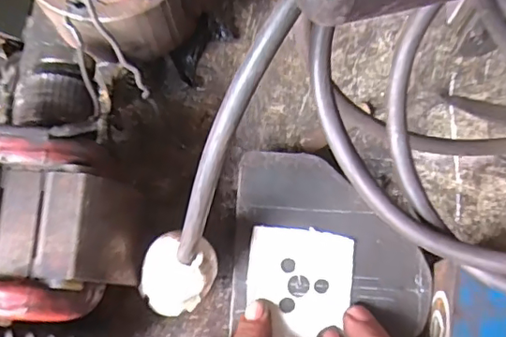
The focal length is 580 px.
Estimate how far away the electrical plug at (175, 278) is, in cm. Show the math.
Opposite edges: (175, 231), (175, 317)
Actual size ≈ 4.2 cm
Size in pixels = 317 - 231 = 86 px
Depth = focal length · actual size / size in pixels = 580 · 4.2 / 86 = 28.3 cm
